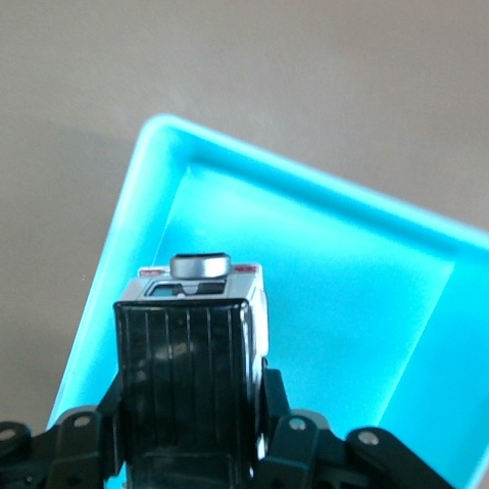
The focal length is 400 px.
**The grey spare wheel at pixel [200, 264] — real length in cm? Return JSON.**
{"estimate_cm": 2.3}

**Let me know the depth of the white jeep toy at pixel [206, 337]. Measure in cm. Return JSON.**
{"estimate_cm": 12.2}

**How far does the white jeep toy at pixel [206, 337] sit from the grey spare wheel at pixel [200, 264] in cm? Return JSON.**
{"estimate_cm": 3.1}

